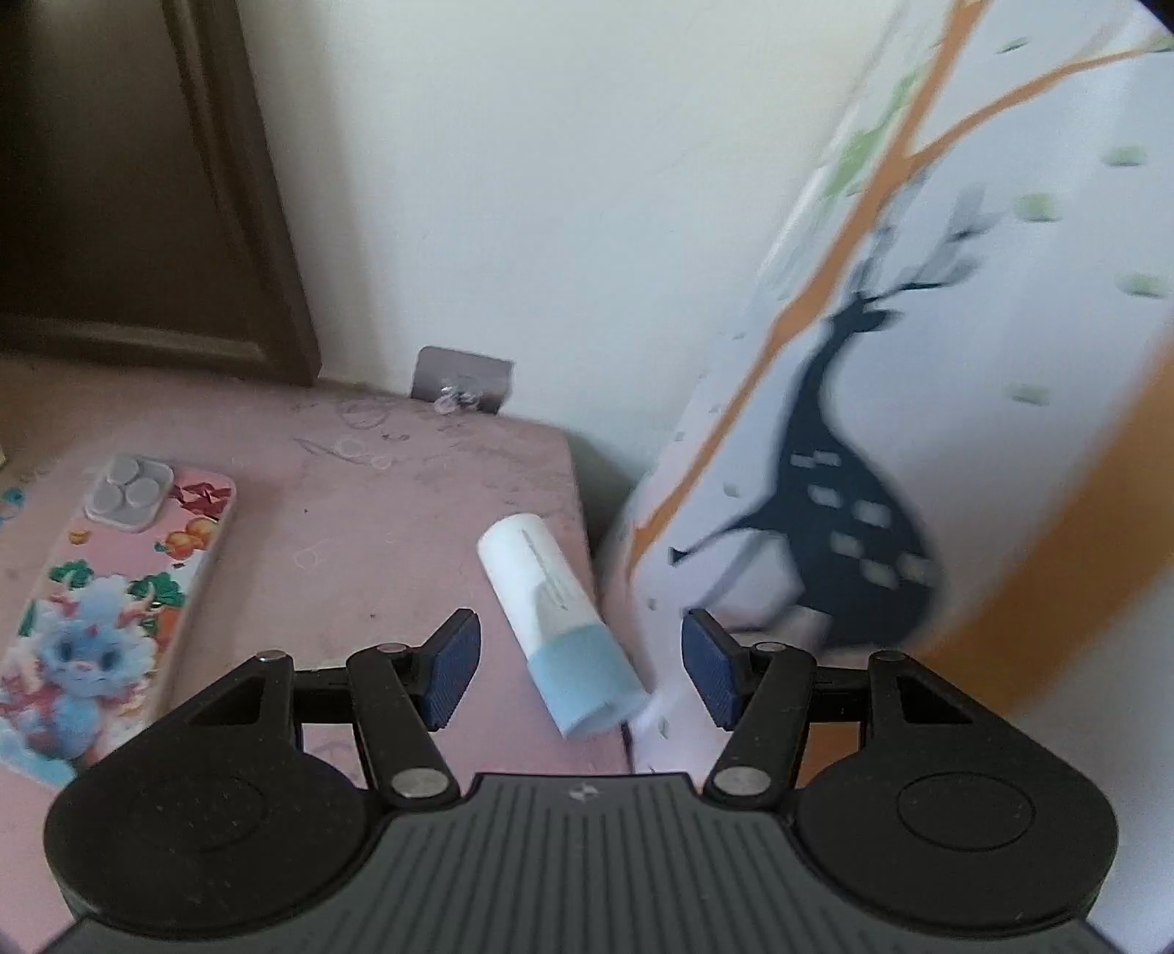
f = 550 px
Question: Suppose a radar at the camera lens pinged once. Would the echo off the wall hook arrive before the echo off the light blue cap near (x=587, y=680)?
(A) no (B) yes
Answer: A

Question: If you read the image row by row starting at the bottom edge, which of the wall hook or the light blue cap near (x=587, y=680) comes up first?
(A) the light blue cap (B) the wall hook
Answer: A

